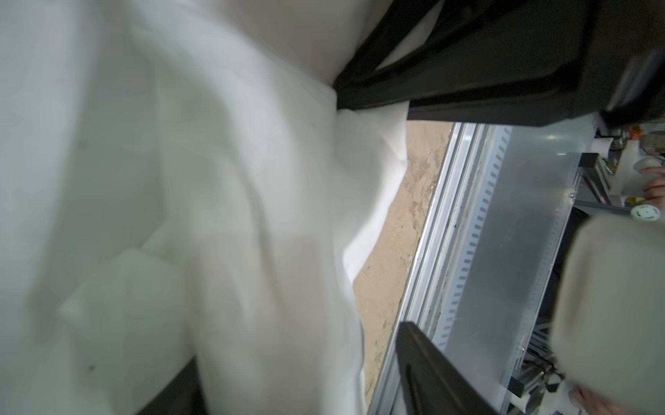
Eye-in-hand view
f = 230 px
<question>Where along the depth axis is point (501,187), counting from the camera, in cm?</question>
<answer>around 33.1 cm</answer>
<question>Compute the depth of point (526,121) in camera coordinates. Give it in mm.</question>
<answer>around 76 mm</answer>
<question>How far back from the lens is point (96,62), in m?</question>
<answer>around 0.081 m</answer>
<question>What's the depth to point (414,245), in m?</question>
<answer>around 0.244 m</answer>
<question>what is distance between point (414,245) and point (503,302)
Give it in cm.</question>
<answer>around 34.0 cm</answer>
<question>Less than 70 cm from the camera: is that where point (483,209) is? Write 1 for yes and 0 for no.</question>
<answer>1</answer>
